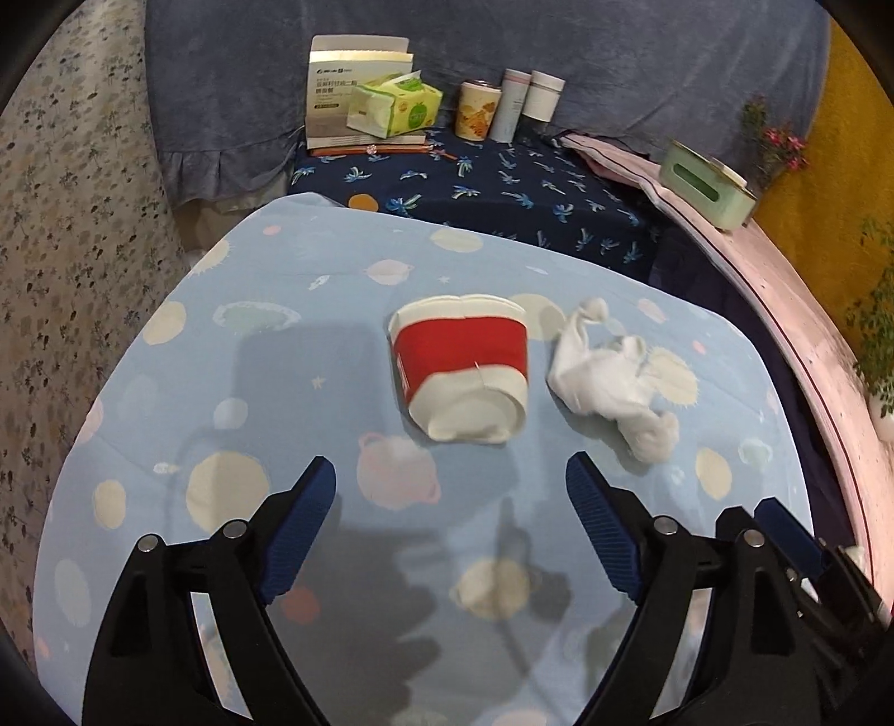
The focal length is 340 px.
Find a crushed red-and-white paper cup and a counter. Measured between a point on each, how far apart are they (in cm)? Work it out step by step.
Crushed red-and-white paper cup: pixel (460, 371), depth ~ 16.6 cm
Counter: pixel (167, 447), depth ~ 15.1 cm
Offset across the image ~ 18.1 cm
Depth offset = 16.6 - 15.1 = 1.5 cm
Total distance = sqrt(offset across the image**2 + depth offset**2) = sqrt(18.1**2 + 1.5**2) = 18.2 cm
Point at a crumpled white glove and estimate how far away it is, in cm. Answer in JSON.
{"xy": [608, 380], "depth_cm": 19.8}
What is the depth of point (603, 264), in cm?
64.5
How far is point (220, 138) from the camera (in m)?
0.451
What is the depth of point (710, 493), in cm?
18.7
